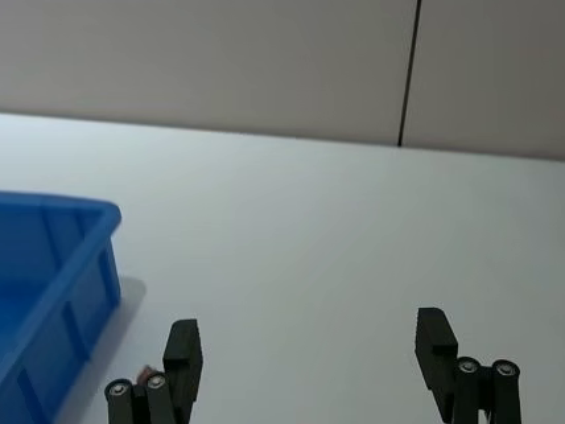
[request] What's the camera depth reading for the spot at (x=174, y=210), in millimetres? Reply in plain English.
[reply] It's roughly 457 mm from the lens.
[request] Which of the two, the spot at (x=491, y=337) or the spot at (x=376, y=198), is further from the camera? Reply in plain English.
[reply] The spot at (x=376, y=198) is further.
[request] In this image, which is closer: the spot at (x=69, y=148) or the spot at (x=503, y=287)? Reply in plain English.
[reply] Pretty sure it's the spot at (x=503, y=287).
[request] Give me the range from the camera to the spot at (x=494, y=267). [millimetres] Reply in plain English.
[reply] The camera is 400 mm from the spot at (x=494, y=267).
[request] How far is it from the spot at (x=69, y=148) over to the spot at (x=491, y=337), in millimetres? Reply in plain English.
[reply] Just about 440 mm.
[request] Depth reading at the spot at (x=469, y=267), in millimetres? Reply in plain English.
[reply] 400 mm or so.
[request] How far is the spot at (x=376, y=198) from the spot at (x=469, y=267), in millimetres? Reply in plain English.
[reply] Approximately 108 mm.
[request] So how far is the spot at (x=174, y=210) from the spot at (x=503, y=287), in millimetres? Reply in plain English.
[reply] 274 mm
